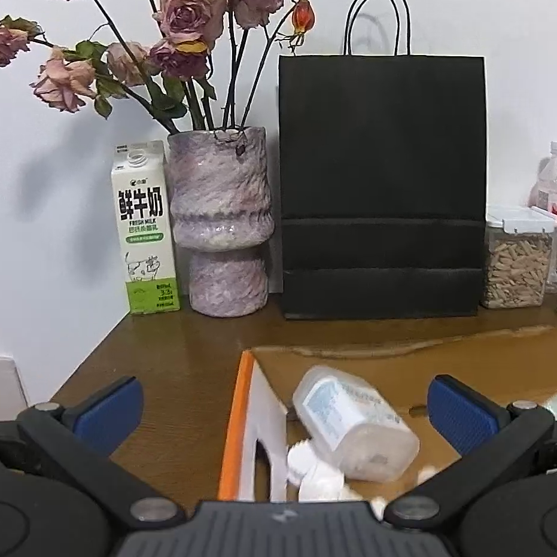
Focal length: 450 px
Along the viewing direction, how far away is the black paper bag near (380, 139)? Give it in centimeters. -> 52.1
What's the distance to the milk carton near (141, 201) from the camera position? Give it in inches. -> 22.8
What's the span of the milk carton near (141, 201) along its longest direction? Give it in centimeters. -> 24.0
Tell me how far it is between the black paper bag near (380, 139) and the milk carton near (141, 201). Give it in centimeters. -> 32.3
